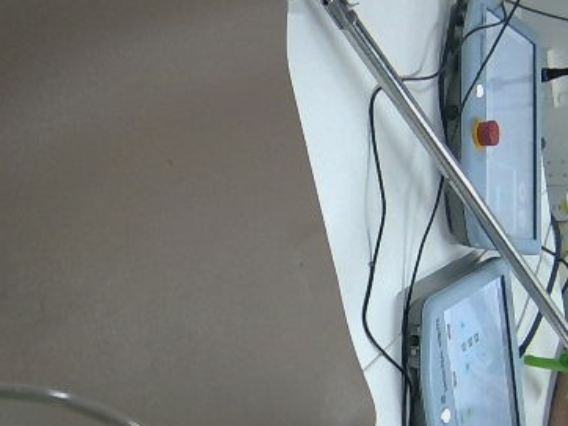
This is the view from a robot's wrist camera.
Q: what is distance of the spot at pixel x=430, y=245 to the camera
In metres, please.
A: 0.790 metres.
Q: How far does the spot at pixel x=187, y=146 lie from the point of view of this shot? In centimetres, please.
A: 38.3 centimetres.
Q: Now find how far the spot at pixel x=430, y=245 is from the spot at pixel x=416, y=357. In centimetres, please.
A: 12.5 centimetres.
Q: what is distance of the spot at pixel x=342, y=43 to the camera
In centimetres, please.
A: 66.9 centimetres.
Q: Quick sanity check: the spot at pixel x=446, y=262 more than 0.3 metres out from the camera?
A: Yes.
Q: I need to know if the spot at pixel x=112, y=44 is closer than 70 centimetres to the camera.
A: Yes.
